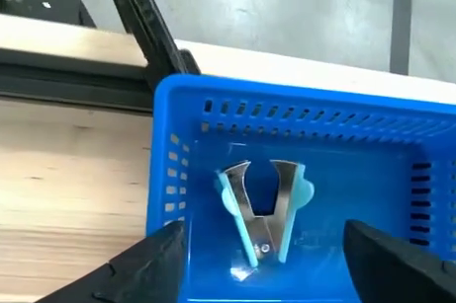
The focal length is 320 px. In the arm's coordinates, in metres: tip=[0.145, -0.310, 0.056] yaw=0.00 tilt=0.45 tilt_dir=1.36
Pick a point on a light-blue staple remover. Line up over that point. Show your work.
Light-blue staple remover: at (262, 233)
Where the gripper would land: (248, 222)
Error right in the picture ≈ 0.008 m
Error up in the picture ≈ -0.006 m
Picture right, in the arm's axes = (cos(yaw), sin(yaw)) = (cos(0.00), sin(0.00)) = (1.000, 0.000)
Picture up, in the arm's axes = (-sin(yaw), cos(yaw)) = (0.000, 1.000)
Move = error right × picture right + error up × picture up = 0.008 × (1.000, 0.000) + (-0.006) × (0.000, 1.000) = (0.008, -0.006) m
New position = tip + move = (0.145, -0.310) + (0.008, -0.006) = (0.153, -0.316) m
Distance to move = √(0.008² + (-0.006)²) = 0.010 m
Already lined up (within 0.02 m)? 0.010 < 0.02, so yes
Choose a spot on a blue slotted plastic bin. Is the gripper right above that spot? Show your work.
Blue slotted plastic bin: at (412, 133)
Where the gripper would land: (248, 222)
Error right in the picture ≈ 0.081 m
Error up in the picture ≈ 0.044 m
Picture right, in the arm's axes = (cos(yaw), sin(yaw)) = (cos(0.00), sin(0.00)) = (1.000, 0.000)
Picture up, in the arm's axes = (-sin(yaw), cos(yaw)) = (0.000, 1.000)
Move = error right × picture right + error up × picture up = 0.081 × (1.000, 0.000) + 0.044 × (0.000, 1.000) = (0.081, 0.044) m
New position = tip + move = (0.145, -0.310) + (0.081, 0.044) = (0.226, -0.266) m
Distance to move = √(0.081² + 0.044²) = 0.092 m
Lined up (within 0.02 m)? 0.092 ≥ 0.02, so no
